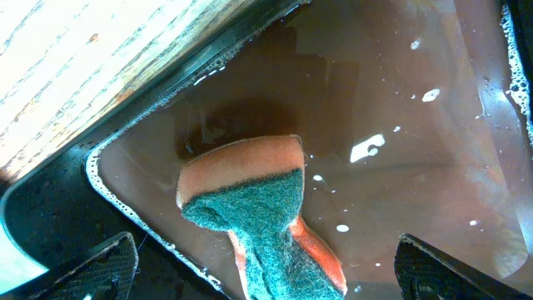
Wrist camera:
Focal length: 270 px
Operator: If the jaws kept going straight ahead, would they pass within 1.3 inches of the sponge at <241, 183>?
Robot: yes
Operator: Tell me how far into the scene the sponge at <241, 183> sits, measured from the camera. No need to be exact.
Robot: 4 inches
